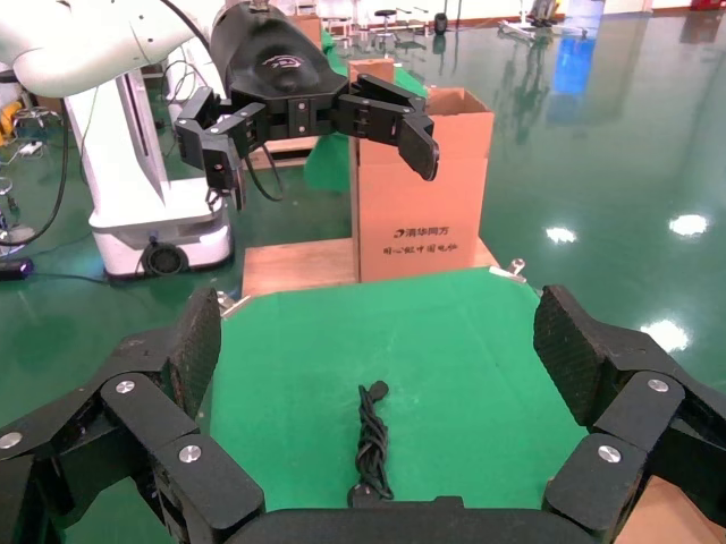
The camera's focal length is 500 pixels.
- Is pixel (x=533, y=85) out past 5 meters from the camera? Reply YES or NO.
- NO
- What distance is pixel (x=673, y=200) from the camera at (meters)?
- The distance from the camera to pixel (x=673, y=200) comes out to 2.47 meters.
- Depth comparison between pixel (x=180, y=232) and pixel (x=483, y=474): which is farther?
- Comparing how far pixel (x=180, y=232) and pixel (x=483, y=474) are from the camera, the farther is pixel (x=180, y=232).
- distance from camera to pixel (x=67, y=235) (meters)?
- Measured from the camera, pixel (x=67, y=235) is 2.69 meters away.
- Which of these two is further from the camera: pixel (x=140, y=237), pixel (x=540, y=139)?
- Of pixel (x=140, y=237) and pixel (x=540, y=139), the camera is farther from pixel (x=540, y=139).
